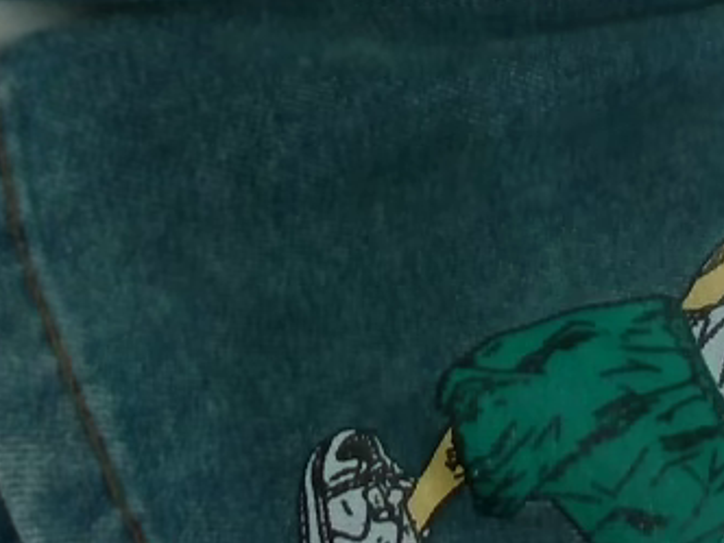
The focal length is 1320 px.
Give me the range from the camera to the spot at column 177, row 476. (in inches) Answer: It's roughly 7.7 in from the lens.
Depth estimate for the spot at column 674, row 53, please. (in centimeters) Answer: 24.2 cm, roughly.
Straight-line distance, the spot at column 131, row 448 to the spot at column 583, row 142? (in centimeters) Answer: They're about 9.7 cm apart.
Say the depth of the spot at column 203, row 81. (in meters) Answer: Looks like 0.204 m.
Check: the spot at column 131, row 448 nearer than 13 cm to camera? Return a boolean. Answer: false
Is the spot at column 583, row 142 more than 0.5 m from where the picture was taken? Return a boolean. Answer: false
